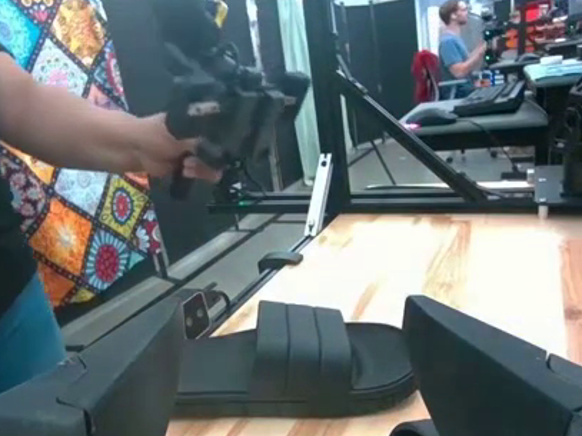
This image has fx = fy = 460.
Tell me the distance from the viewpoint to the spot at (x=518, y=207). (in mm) About 716 mm
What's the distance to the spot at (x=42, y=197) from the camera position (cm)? About 223.2 cm
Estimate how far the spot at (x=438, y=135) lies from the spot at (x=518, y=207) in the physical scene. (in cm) About 46.6 cm
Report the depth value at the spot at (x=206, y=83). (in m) About 0.383 m
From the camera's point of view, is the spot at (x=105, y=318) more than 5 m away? No
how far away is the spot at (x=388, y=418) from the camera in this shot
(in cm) About 34.5 cm
